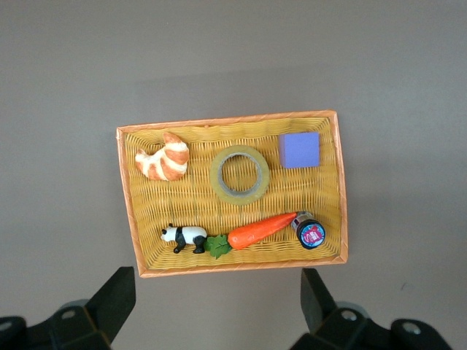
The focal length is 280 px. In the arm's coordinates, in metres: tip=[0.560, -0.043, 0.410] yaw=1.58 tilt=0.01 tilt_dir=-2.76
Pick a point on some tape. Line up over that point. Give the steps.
Tape: pixel (230, 196)
Going straight down, the gripper lands at: (231, 196)
Offset right in the picture ≈ -0.001 m
Offset up in the picture ≈ 0.000 m
Picture right, in the arm's axes = (cos(yaw), sin(yaw)) = (cos(1.58), sin(1.58)) = (-0.009, 1.000)
Picture up, in the arm's axes = (-sin(yaw), cos(yaw)) = (-1.000, -0.009)
Move = offset right · picture right + offset up · picture up = -0.001 · (-0.009, 1.000) + 0.000 · (-1.000, -0.009) = (0.000, -0.001) m
Target = tip + move = (0.560, -0.043) + (0.000, -0.001) = (0.560, -0.044) m
Length of the move = √(0.000² + (-0.001)²) = 0.001 m
Lined up already (within 0.02 m)? 0.001 < 0.02, so yes
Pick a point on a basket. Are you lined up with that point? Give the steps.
Basket: pixel (185, 202)
Going straight down, the gripper lands at: (231, 196)
Offset right in the picture ≈ -0.094 m
Offset up in the picture ≈ -0.016 m
Picture right, in the arm's axes = (cos(yaw), sin(yaw)) = (cos(1.58), sin(1.58)) = (-0.009, 1.000)
Picture up, in the arm's axes = (-sin(yaw), cos(yaw)) = (-1.000, -0.009)
Move = offset right · picture right + offset up · picture up = -0.094 · (-0.009, 1.000) + (-0.016) · (-1.000, -0.009) = (0.017, -0.094) m
Target = tip + move = (0.560, -0.043) + (0.017, -0.094) = (0.577, -0.137) m
Length of the move = √(0.017² + (-0.094)²) = 0.096 m
Lined up (within 0.02 m)? 0.096 ≥ 0.02, so no
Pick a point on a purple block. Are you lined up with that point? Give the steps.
Purple block: pixel (299, 149)
Going straight down, the gripper lands at: (231, 196)
Offset right in the picture ≈ 0.123 m
Offset up in the picture ≈ 0.085 m
Picture right, in the arm's axes = (cos(yaw), sin(yaw)) = (cos(1.58), sin(1.58)) = (-0.009, 1.000)
Picture up, in the arm's axes = (-sin(yaw), cos(yaw)) = (-1.000, -0.009)
Move = offset right · picture right + offset up · picture up = 0.123 · (-0.009, 1.000) + 0.085 · (-1.000, -0.009) = (-0.086, 0.122) m
Target = tip + move = (0.560, -0.043) + (-0.086, 0.122) = (0.474, 0.079) m
Length of the move = √((-0.086)² + 0.122²) = 0.149 m
Lined up (within 0.02 m)? 0.149 ≥ 0.02, so no
